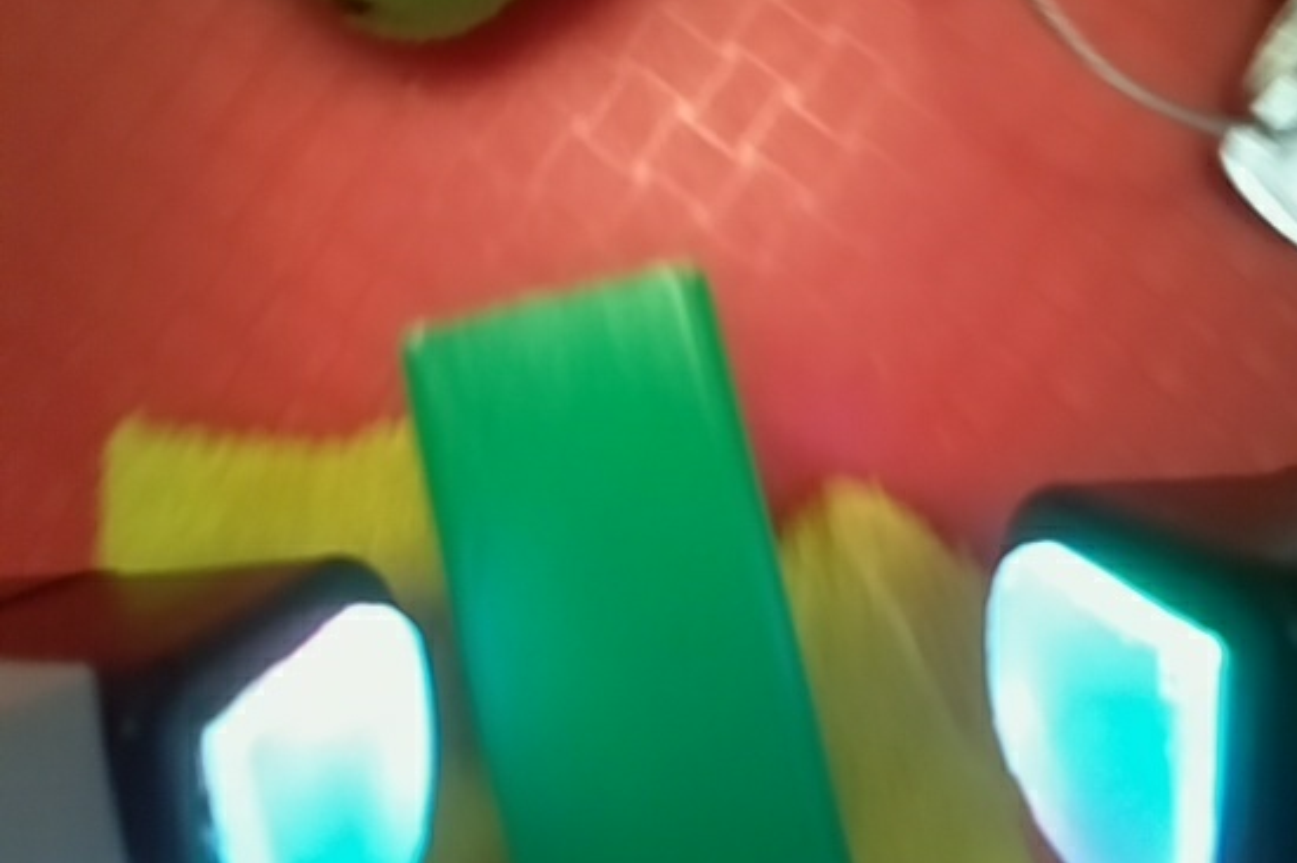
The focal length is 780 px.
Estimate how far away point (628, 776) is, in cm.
6.5
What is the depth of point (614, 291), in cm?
6.8
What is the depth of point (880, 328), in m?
0.086
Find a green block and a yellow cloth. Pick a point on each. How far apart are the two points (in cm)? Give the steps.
Green block: at (630, 661), depth ≈ 6.5 cm
Yellow cloth: at (887, 607), depth ≈ 8.0 cm
Offset in the image plane ≈ 2.5 cm
Depth offset = 8.0 - 6.5 = 1.5 cm
Straight-line distance = √(offset in the image plane² + depth offset²) = √(2.5² + 1.5²) = 2.9 cm
